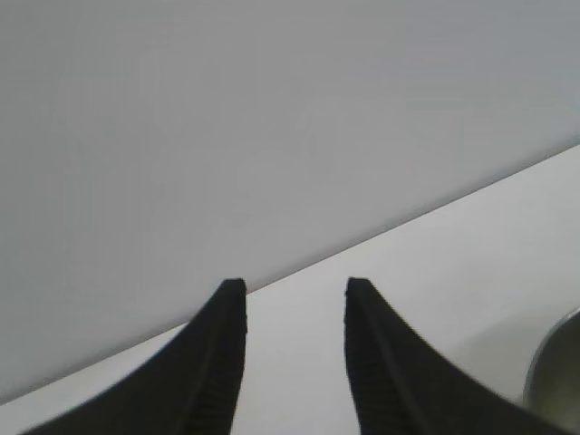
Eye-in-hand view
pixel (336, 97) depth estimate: 39 cm
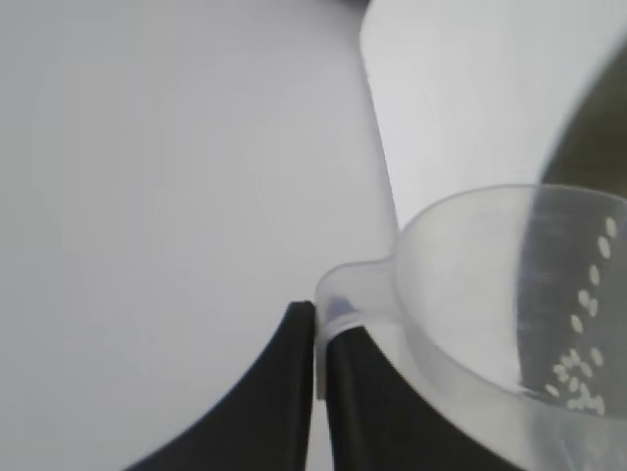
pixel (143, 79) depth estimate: 51 cm
